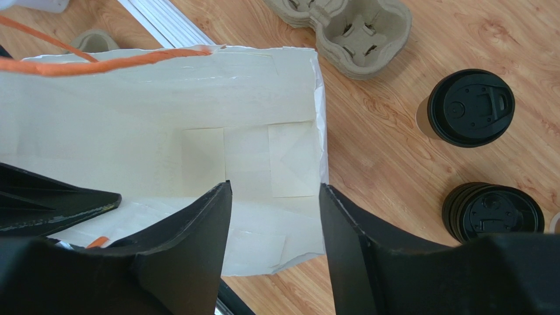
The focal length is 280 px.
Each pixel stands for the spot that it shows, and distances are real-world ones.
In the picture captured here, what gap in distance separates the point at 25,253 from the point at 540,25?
1.863 ft

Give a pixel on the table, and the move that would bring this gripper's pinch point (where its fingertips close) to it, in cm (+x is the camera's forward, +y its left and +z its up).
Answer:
(394,177), offset (27.0, -17.6, -1.4)

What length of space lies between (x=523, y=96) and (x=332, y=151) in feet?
0.91

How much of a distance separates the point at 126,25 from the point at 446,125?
19.80 inches

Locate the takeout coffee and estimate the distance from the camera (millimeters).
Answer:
[470, 108], 309 millimeters

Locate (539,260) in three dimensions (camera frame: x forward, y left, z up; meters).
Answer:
(0.032, -0.030, -0.012)

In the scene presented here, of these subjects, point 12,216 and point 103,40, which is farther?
point 103,40

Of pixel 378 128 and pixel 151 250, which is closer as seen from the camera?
pixel 151 250

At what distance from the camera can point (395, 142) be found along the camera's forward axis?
1.371 ft

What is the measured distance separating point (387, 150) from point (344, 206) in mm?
343

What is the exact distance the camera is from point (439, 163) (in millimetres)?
411

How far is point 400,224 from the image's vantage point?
0.42m

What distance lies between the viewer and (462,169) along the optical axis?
407 millimetres

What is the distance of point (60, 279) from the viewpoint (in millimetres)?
38

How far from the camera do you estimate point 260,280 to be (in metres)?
0.45

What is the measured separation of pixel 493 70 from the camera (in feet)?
1.31

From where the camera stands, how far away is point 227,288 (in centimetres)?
45.8

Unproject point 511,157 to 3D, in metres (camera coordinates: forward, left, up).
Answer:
(0.398, -0.335, -0.001)

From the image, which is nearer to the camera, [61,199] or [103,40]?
[61,199]
